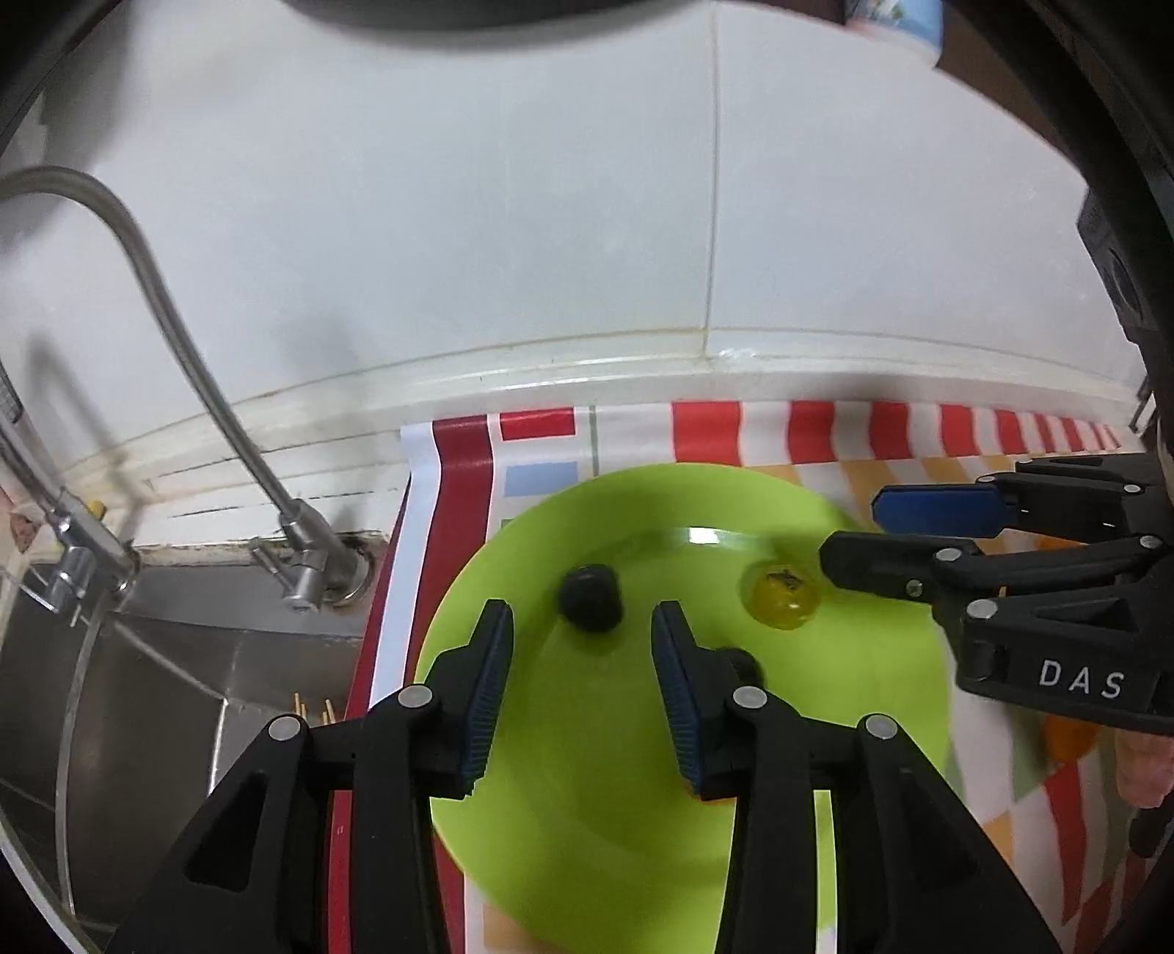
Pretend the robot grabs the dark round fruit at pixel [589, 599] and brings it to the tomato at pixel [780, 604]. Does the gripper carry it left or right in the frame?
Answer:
right
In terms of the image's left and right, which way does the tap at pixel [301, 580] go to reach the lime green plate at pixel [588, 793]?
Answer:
right
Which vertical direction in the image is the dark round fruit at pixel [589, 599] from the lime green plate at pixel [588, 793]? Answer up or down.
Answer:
up
